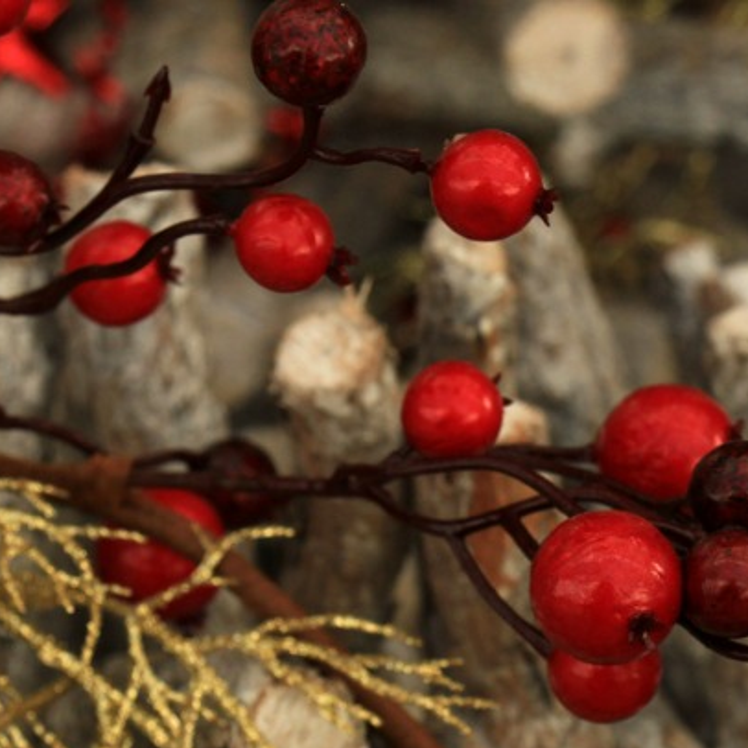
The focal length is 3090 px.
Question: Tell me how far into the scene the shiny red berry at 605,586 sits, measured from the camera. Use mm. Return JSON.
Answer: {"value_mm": 235}

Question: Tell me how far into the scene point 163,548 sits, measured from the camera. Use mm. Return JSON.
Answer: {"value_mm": 282}

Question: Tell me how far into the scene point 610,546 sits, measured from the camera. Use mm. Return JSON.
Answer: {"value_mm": 237}

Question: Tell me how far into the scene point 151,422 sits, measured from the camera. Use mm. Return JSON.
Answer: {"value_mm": 312}

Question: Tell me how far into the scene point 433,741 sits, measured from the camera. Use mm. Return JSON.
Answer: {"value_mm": 279}

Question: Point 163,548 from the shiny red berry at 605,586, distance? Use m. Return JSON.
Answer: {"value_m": 0.06}

